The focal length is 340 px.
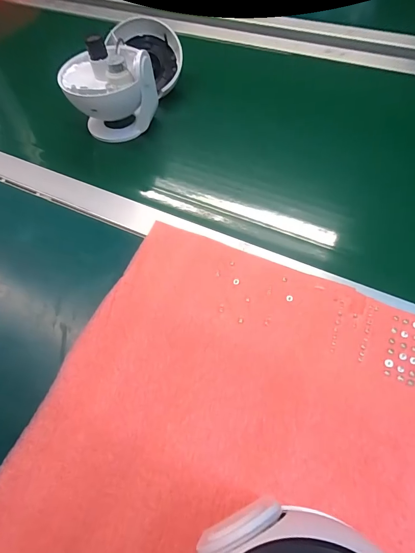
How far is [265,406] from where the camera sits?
0.268 metres

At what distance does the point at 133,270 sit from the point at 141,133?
244mm

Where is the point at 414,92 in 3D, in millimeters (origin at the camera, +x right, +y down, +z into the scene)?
(381, -339, 620)

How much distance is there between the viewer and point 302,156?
733mm

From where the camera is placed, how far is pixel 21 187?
1.415 feet

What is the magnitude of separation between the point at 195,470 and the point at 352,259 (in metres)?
0.747

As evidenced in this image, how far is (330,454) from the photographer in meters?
0.248

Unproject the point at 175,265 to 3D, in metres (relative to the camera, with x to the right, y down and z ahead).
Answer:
(-0.033, -0.011, 0.342)

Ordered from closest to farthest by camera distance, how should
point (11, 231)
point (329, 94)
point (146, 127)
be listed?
point (11, 231), point (146, 127), point (329, 94)

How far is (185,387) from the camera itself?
28.0 centimetres

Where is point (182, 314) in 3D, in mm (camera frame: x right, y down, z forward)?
(-24, 36, 315)

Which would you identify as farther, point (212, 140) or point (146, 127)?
point (212, 140)

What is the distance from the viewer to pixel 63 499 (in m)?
0.246

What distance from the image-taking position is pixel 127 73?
16.17 inches

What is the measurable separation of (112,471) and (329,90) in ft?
2.242

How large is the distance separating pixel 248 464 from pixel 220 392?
55 mm

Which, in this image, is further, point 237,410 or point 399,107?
point 399,107

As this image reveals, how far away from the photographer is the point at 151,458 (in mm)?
255

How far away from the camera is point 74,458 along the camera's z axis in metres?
0.258

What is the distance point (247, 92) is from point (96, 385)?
591 millimetres

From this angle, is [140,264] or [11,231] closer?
[140,264]

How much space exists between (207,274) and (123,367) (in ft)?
0.388

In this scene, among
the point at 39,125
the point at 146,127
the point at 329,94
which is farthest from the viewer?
the point at 39,125
